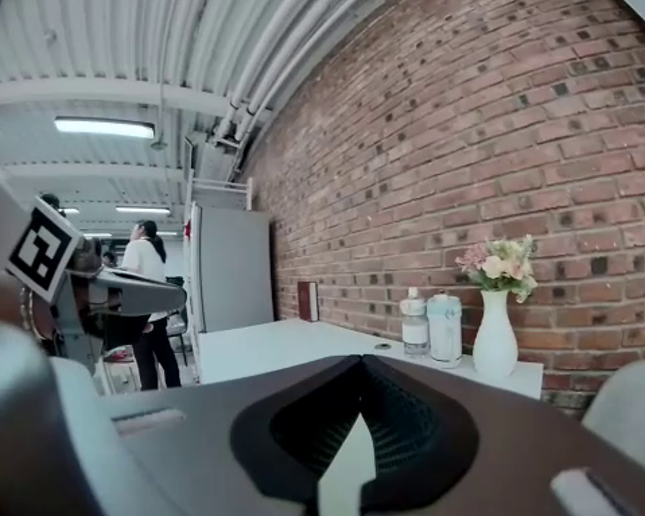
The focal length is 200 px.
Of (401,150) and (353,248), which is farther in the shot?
(353,248)

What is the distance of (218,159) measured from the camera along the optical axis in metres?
2.504

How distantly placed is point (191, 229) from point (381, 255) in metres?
1.243

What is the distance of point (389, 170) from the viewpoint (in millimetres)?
697

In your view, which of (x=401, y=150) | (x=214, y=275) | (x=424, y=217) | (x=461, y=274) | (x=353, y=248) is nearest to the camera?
(x=461, y=274)

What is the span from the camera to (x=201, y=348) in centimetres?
76.3

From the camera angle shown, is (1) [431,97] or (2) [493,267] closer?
(2) [493,267]

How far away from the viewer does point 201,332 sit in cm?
122.0

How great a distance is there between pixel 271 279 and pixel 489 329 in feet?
5.235

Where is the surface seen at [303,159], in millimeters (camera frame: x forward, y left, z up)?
(1258, 137, 636)

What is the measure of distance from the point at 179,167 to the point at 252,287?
3.182 m

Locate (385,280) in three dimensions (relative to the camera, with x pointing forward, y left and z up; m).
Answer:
(0.728, -0.234, -0.087)

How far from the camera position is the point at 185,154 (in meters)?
2.427

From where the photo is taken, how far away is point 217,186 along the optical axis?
1.895 m

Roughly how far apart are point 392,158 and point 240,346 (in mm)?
945

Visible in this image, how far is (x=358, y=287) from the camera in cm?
85.3

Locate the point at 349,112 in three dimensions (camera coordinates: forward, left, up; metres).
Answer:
(0.883, -0.110, 0.730)

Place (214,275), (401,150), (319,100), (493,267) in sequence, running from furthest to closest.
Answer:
1. (214,275)
2. (319,100)
3. (401,150)
4. (493,267)

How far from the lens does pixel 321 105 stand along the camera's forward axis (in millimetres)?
1101

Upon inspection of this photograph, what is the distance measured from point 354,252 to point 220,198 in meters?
1.787

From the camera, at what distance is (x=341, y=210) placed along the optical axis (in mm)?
942

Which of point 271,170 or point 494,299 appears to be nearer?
point 494,299

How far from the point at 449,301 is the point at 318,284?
768 mm
